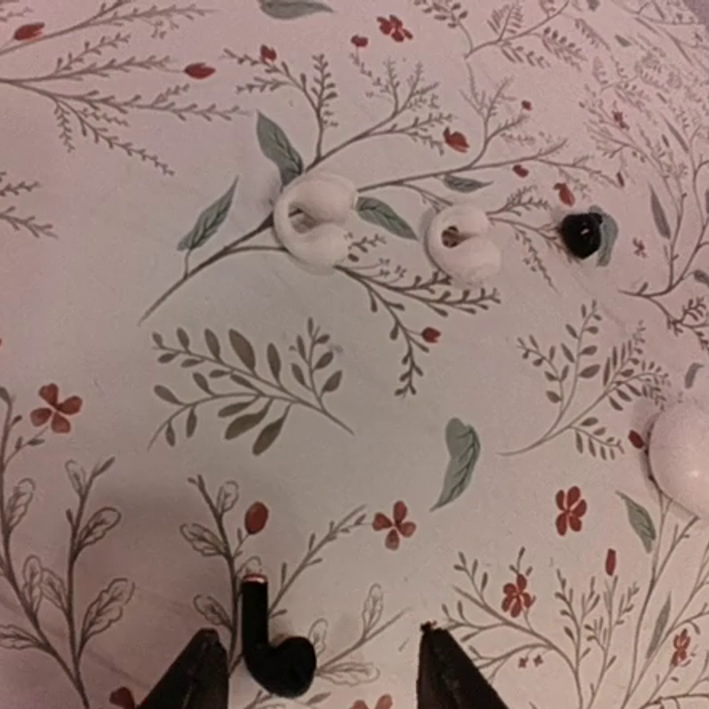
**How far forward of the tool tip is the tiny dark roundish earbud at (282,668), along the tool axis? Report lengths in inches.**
0.6in

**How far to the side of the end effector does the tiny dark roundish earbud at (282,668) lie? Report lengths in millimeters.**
10mm to the left

